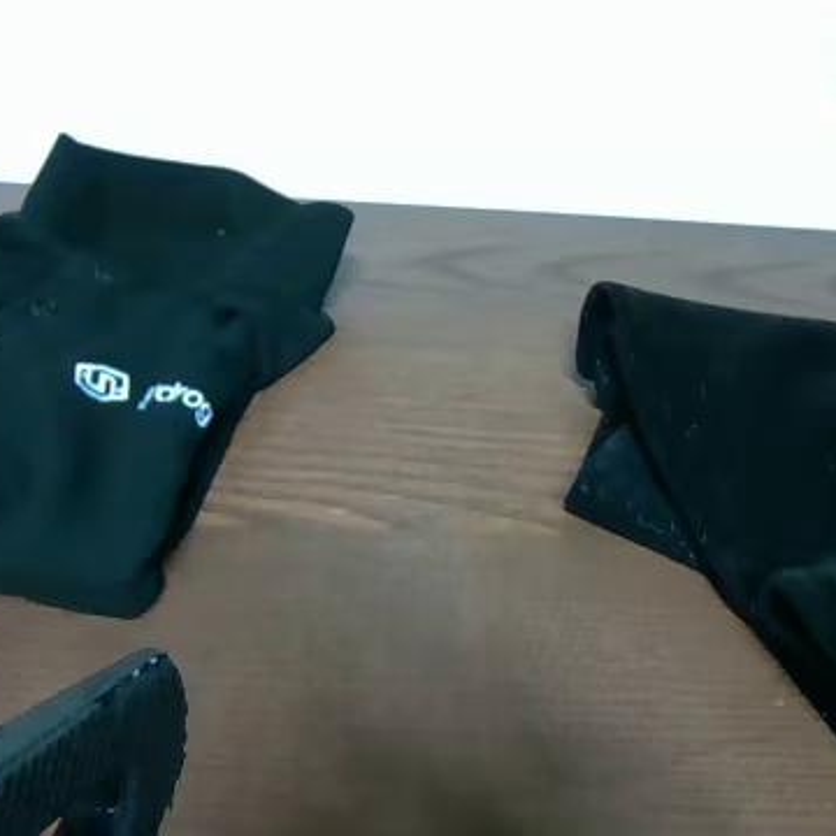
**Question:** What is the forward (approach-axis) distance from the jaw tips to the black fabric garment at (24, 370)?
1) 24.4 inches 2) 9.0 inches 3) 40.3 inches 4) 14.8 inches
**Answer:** 2

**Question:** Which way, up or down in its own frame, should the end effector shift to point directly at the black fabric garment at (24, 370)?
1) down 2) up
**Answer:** 1

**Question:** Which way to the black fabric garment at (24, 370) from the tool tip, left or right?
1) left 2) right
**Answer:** 1

